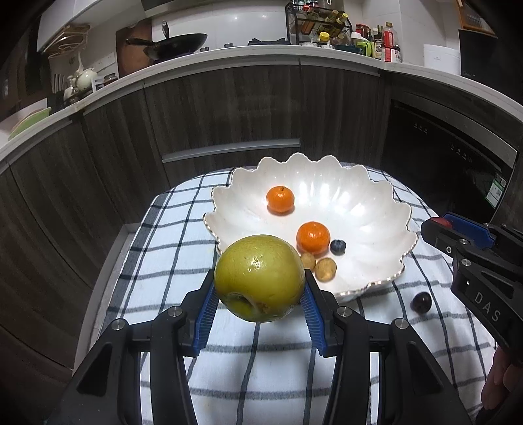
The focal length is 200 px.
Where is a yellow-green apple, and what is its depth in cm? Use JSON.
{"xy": [260, 278], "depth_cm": 8.5}
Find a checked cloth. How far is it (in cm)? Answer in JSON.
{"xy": [170, 262], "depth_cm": 26.9}
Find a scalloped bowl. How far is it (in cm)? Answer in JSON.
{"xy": [376, 262], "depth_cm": 22.5}
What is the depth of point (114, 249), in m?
0.860
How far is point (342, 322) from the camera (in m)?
0.067
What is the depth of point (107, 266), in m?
0.776
